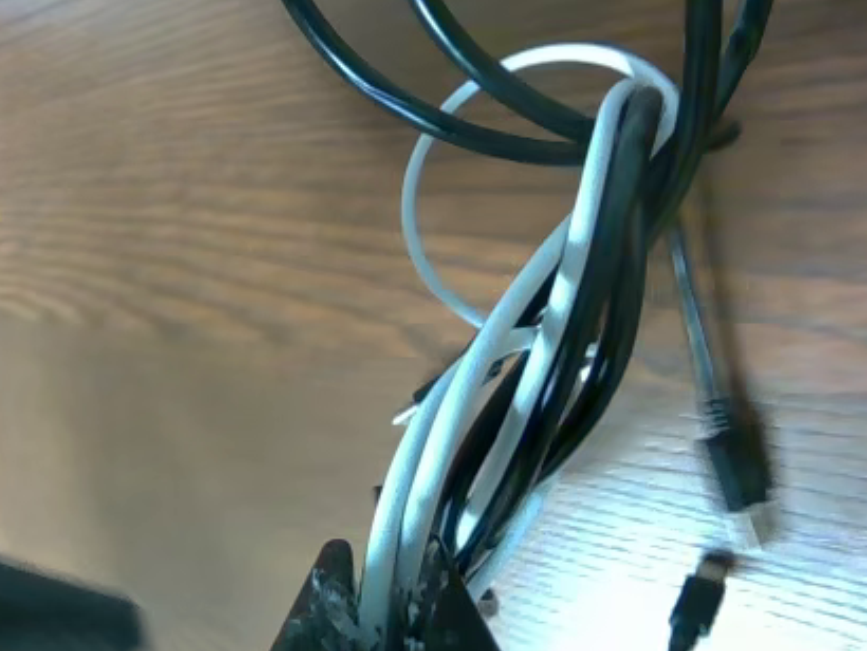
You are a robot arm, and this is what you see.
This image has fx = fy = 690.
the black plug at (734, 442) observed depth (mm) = 197
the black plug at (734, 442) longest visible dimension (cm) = 4.3
